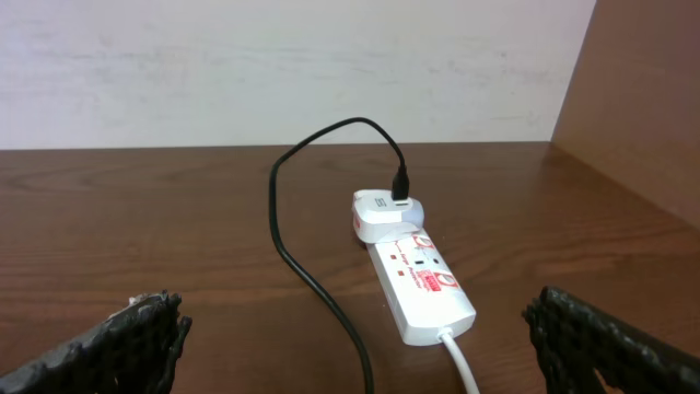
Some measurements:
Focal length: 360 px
Q: On which side of the gripper's jaws does the white adapter at (383,212) appear in the photo, left or right?
A: right
Q: Based on the image, should the gripper go right or left to line up with the socket at (421,279)?
A: right
Q: I need the image direction: is the socket at (421,279) up or down from the white adapter at (383,212) in this shot?
A: down
